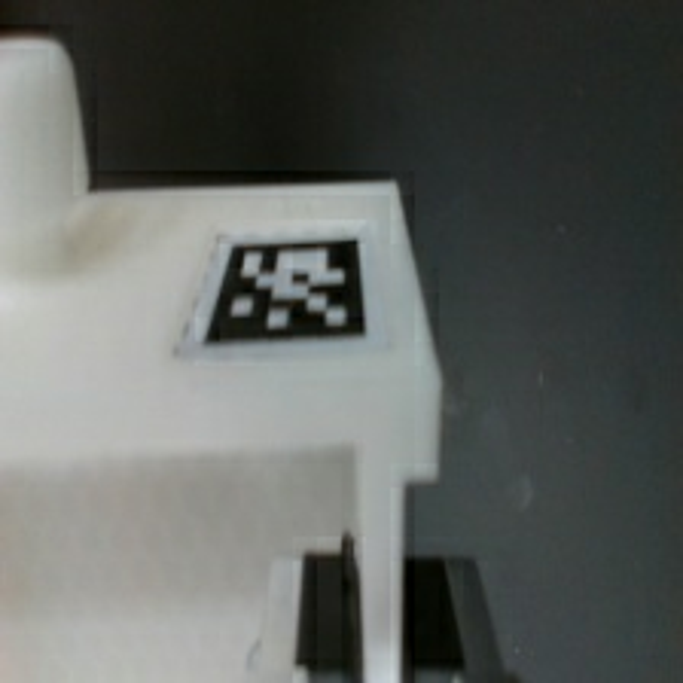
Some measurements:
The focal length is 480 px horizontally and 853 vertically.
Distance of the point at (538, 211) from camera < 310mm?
Yes.
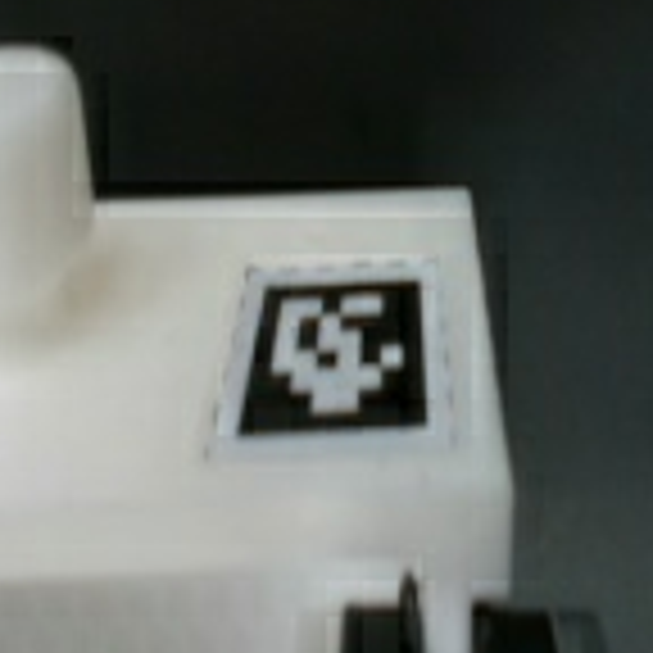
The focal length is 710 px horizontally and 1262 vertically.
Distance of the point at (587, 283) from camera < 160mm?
Yes.
